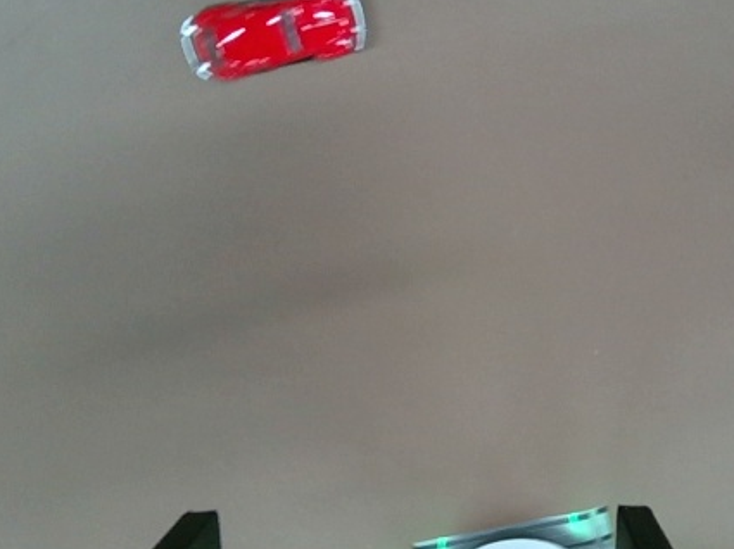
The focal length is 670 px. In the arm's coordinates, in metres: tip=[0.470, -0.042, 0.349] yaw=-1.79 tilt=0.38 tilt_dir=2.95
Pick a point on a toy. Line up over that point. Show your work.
Toy: pixel (235, 40)
Where the gripper would land: (441, 130)
Error right in the image ≈ -0.130 m
Error up in the image ≈ 0.069 m
Image right, in the arm's axes = (cos(yaw), sin(yaw)) = (cos(-1.79), sin(-1.79)) = (-0.217, -0.976)
Image up, in the arm's axes = (-sin(yaw), cos(yaw)) = (0.976, -0.217)
Move = error right × image right + error up × image up = -0.130 × (-0.217, -0.976) + 0.069 × (0.976, -0.217) = (0.096, 0.112) m
Goal = tip + move = (0.470, -0.042) + (0.096, 0.112) = (0.566, 0.070) m
Length of the move = √(0.096² + 0.112²) = 0.148 m
Already lined up (within 0.02 m)? 0.148 ≥ 0.02, so no
